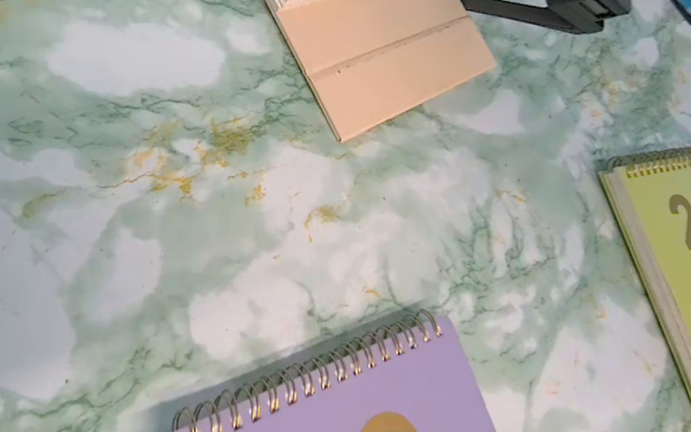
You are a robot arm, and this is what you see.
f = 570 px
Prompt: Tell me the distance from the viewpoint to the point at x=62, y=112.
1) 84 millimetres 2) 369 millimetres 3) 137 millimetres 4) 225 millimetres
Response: 4)

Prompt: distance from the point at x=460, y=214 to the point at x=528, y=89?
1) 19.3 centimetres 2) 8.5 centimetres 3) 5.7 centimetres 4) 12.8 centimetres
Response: 4)

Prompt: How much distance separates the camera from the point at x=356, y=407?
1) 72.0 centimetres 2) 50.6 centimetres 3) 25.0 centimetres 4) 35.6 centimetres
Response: 3)

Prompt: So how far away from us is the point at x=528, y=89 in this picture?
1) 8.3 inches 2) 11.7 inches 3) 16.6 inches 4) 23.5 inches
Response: 3)

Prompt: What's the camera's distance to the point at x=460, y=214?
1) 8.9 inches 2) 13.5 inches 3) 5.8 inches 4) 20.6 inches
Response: 2)

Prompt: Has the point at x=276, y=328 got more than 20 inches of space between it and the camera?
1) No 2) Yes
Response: 1)

